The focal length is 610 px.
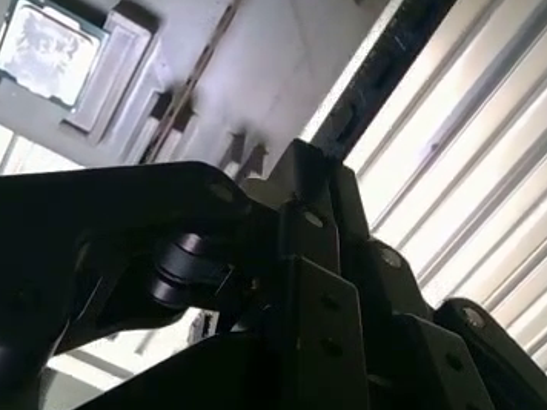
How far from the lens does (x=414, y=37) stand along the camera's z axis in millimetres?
137

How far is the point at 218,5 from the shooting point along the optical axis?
0.769 ft

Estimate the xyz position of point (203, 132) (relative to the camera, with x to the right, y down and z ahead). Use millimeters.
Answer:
(-29, -31, 258)

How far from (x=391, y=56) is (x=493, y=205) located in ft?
0.539

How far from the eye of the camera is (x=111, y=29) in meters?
0.232

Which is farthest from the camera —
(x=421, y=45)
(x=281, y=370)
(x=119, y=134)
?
(x=119, y=134)

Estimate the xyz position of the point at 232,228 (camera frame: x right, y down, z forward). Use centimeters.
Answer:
(-0.7, 0.4, 10.7)

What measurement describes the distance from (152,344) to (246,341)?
0.838ft

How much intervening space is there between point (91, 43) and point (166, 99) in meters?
0.036

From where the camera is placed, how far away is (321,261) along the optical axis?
105 millimetres

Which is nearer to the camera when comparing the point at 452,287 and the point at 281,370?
the point at 281,370

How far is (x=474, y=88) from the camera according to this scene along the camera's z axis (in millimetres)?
255

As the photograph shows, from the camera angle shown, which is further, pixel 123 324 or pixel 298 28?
pixel 298 28

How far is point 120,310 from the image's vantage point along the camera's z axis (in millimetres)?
105

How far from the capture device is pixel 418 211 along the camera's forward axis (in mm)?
285

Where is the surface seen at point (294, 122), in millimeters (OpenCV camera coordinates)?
(9, -35, 256)

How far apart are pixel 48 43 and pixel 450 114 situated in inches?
6.55

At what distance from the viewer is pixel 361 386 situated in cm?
7.8

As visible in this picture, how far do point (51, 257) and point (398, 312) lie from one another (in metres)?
0.057

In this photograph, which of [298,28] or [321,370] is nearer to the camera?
[321,370]

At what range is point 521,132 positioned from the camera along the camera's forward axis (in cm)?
26.4

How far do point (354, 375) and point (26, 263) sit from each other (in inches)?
1.75

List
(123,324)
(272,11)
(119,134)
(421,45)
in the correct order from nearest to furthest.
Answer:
(123,324), (421,45), (272,11), (119,134)
